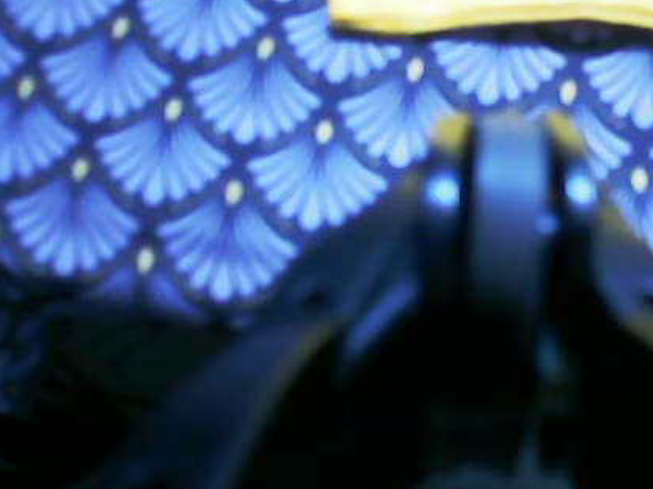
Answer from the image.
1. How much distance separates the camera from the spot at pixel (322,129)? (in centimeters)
21.7 cm.
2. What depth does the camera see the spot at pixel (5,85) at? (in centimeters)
23.9 cm.
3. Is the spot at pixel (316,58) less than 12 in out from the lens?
Yes.
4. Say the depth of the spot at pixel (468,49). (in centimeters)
21.5 cm.
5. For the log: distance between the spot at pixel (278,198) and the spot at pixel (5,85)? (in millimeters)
80 mm.
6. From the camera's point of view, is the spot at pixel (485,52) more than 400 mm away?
No.
